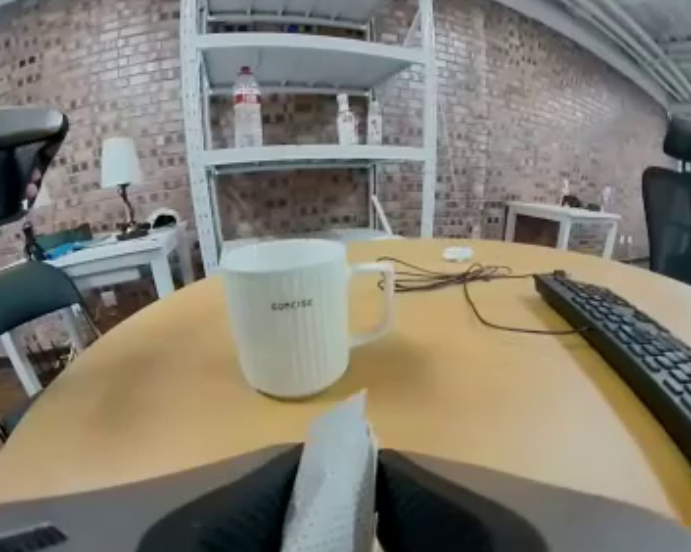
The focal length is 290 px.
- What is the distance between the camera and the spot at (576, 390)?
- 7.0 inches
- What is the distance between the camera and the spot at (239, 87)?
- 37.3 inches
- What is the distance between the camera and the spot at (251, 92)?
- 37.8 inches
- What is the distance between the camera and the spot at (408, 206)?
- 73.6 inches
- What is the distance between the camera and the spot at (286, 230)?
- 65.9 inches
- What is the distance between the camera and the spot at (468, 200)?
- 77.5 inches
